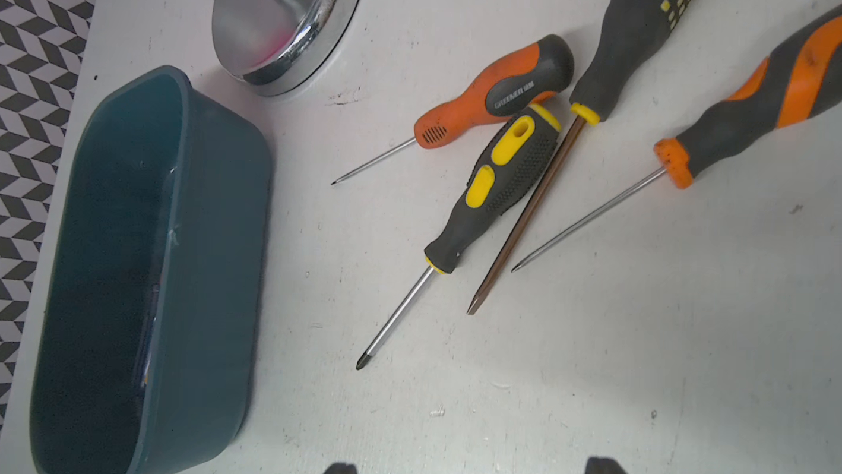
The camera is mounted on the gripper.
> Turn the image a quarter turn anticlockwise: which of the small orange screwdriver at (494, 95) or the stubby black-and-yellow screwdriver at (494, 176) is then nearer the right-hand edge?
The stubby black-and-yellow screwdriver
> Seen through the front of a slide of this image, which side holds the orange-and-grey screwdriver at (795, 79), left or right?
Right
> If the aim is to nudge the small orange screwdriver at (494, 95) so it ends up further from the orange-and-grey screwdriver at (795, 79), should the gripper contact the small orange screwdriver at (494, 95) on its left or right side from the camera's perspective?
Right
